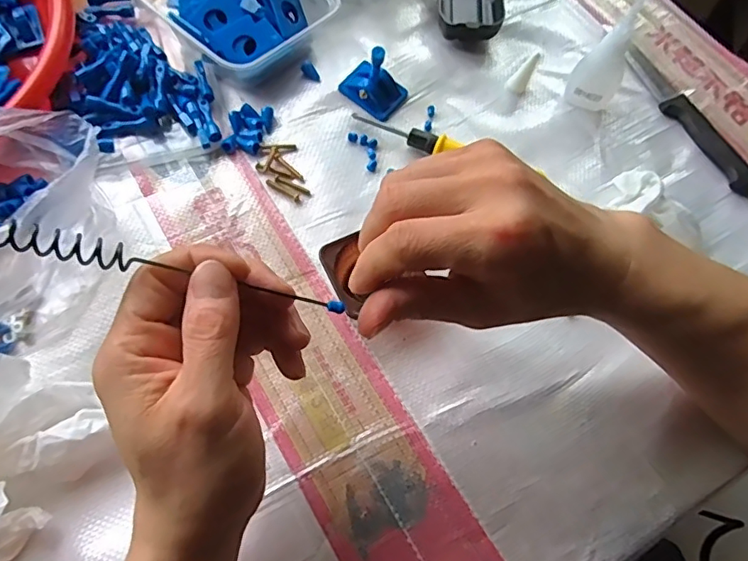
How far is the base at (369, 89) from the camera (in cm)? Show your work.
Edge pixels: (383, 48), (340, 93)
Real size ≈ 4.6 cm
Size in pixels = √((383 - 340)² + (93 - 48)²) = 62 px
Focal length ≈ 550 px
Depth = focal length · real size / size in pixels = 550 · 4.6 / 62 = 40.8 cm
